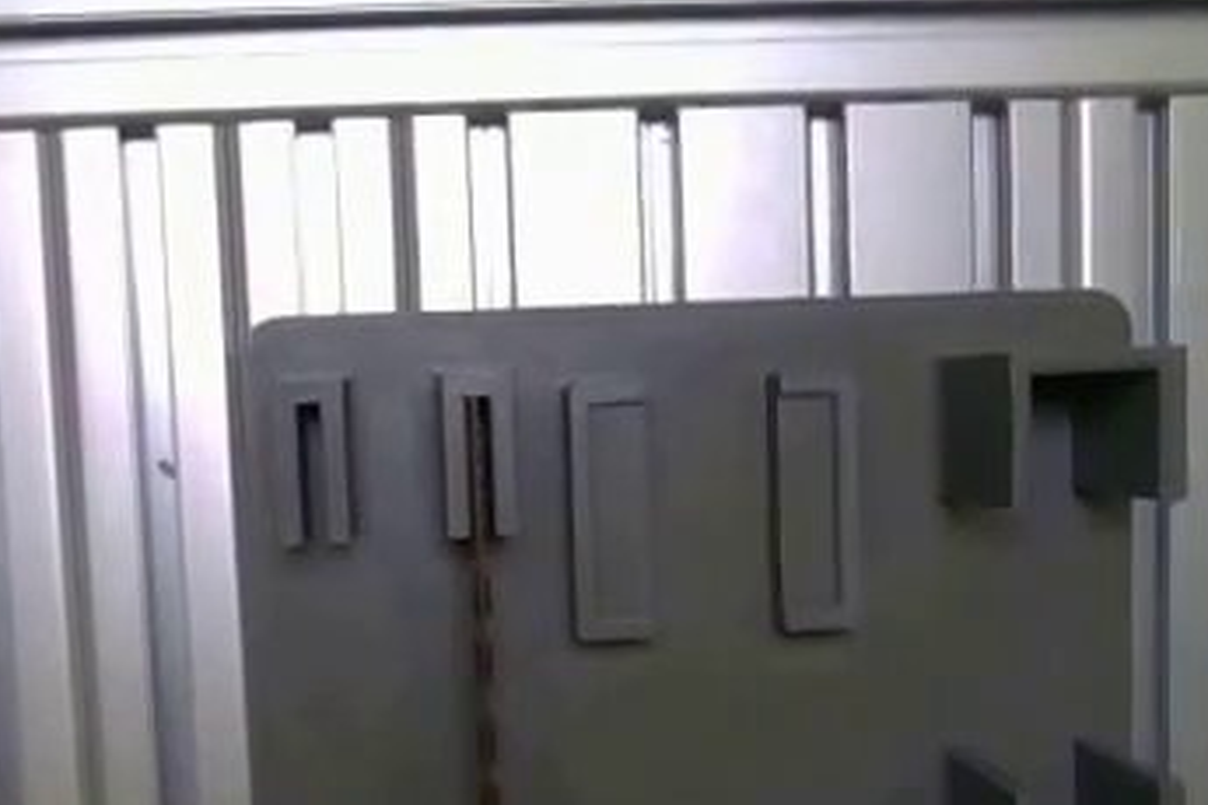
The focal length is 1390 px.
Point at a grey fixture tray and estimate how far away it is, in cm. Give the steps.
Pixel: (814, 551)
Edges: (257, 771), (1128, 742)
Size in the image = √((1128 − 257)² + (771 − 742)²) = 871 px
Actual size ≈ 20.6 cm
Distance = focal length × actual size ÷ size in the image = 1390 × 20.6 ÷ 871 = 32.9 cm
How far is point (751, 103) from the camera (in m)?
0.319
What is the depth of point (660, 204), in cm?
32.0
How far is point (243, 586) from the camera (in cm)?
31.7
